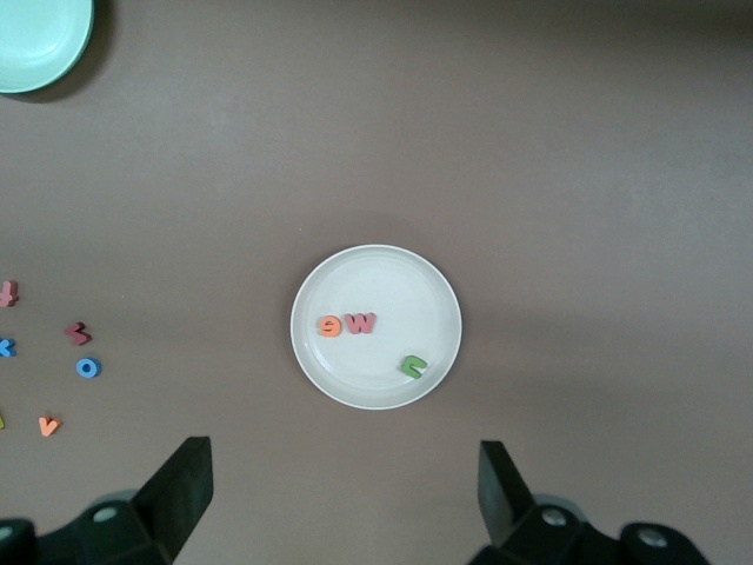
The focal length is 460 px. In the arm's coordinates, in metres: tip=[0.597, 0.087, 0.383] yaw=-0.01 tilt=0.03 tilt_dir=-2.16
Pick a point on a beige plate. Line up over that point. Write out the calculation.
Beige plate: at (377, 277)
Going straight down, the gripper lands at: (373, 288)
Offset right in the picture ≈ 0.005 m
Offset up in the picture ≈ 0.013 m
Picture right, in the arm's axes = (cos(yaw), sin(yaw)) = (cos(-0.01), sin(-0.01)) = (1.000, -0.010)
Picture up, in the arm's axes = (-sin(yaw), cos(yaw)) = (0.010, 1.000)
Move = offset right × picture right + offset up × picture up = 0.005 × (1.000, -0.010) + 0.013 × (0.010, 1.000) = (0.005, 0.013) m
New position = tip + move = (0.597, 0.087) + (0.005, 0.013) = (0.602, 0.100) m
Length of the move = √(0.005² + 0.013²) = 0.014 m
Lined up before the move (within 0.02 m)? 0.014 < 0.02, so yes
